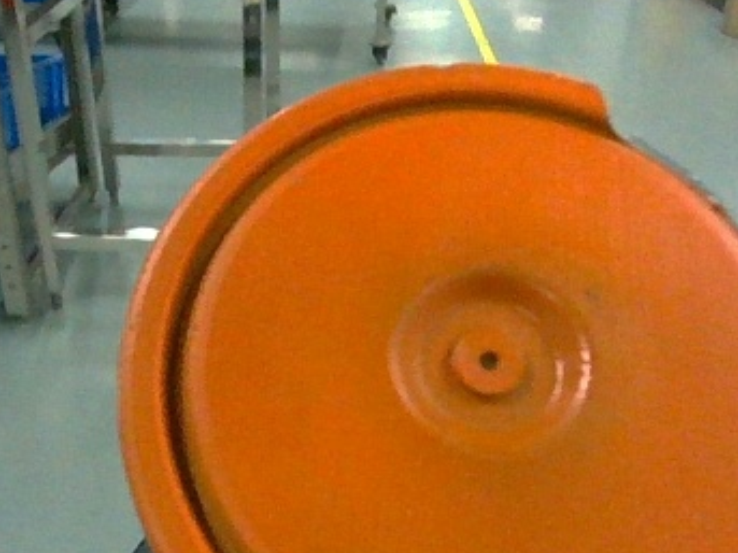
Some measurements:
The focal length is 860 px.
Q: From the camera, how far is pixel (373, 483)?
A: It's roughly 6.7 centimetres from the lens.
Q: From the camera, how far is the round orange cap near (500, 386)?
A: It's roughly 6.6 centimetres from the lens.
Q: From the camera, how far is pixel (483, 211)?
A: It's roughly 6.7 centimetres from the lens.
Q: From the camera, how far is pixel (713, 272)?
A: It's roughly 6.8 centimetres from the lens.
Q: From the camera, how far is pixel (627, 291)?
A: It's roughly 6.7 centimetres from the lens.
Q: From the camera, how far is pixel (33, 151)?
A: It's roughly 170.4 centimetres from the lens.
